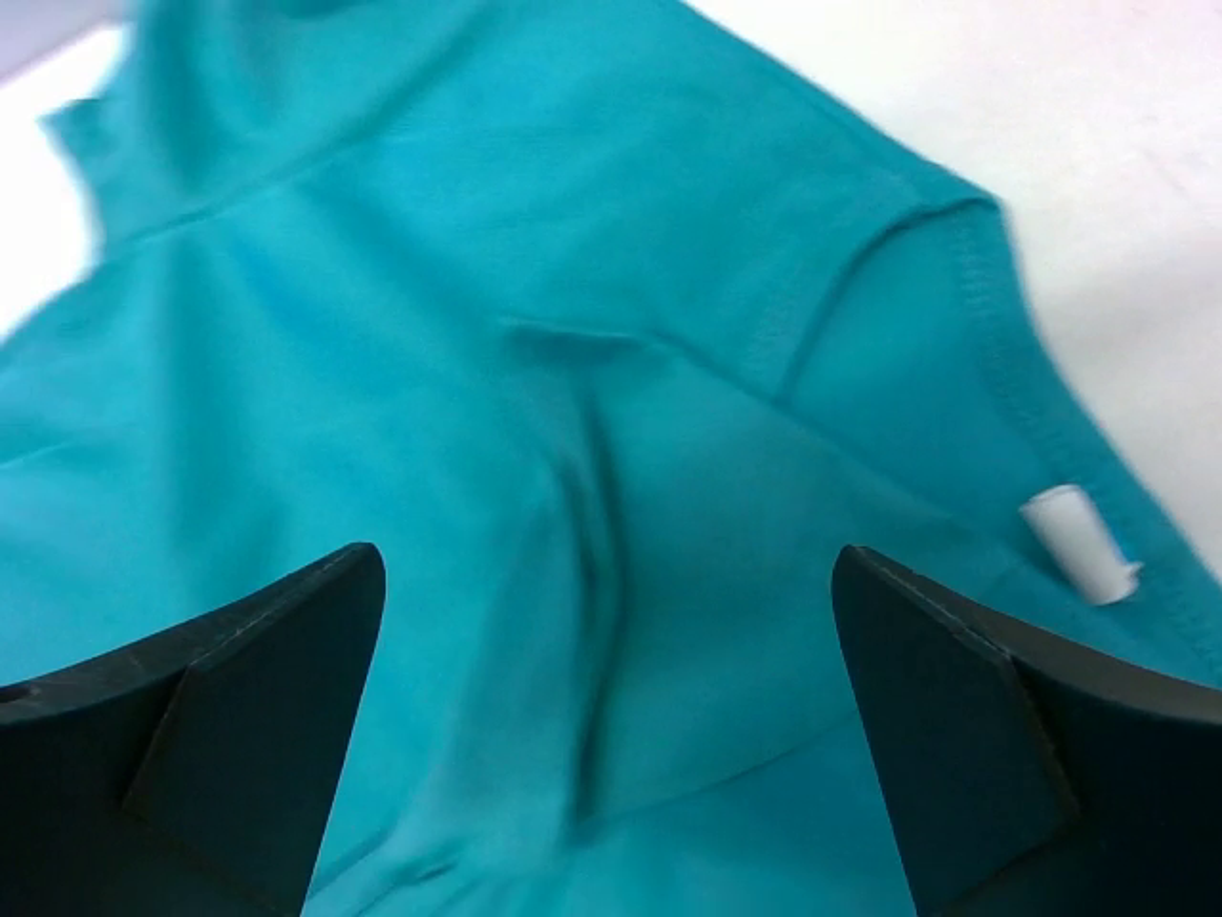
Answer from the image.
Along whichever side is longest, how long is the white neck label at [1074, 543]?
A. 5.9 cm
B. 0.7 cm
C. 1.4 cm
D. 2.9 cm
D. 2.9 cm

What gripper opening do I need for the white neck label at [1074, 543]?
1.5 cm

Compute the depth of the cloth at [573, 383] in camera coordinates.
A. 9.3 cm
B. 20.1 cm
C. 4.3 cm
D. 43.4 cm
B. 20.1 cm

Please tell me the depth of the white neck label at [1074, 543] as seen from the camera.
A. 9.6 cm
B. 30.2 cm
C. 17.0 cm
C. 17.0 cm

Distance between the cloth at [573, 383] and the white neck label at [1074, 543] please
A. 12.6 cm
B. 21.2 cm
A. 12.6 cm

